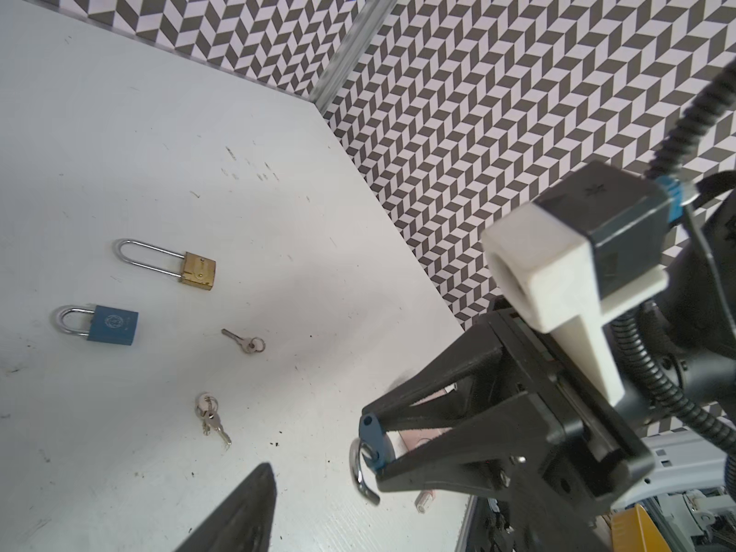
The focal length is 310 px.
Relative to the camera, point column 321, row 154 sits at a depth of 23.7 inches.
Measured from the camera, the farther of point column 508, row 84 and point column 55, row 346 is point column 508, row 84.
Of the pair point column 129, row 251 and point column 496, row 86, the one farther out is point column 496, row 86.
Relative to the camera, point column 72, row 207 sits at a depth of 10.5 inches.
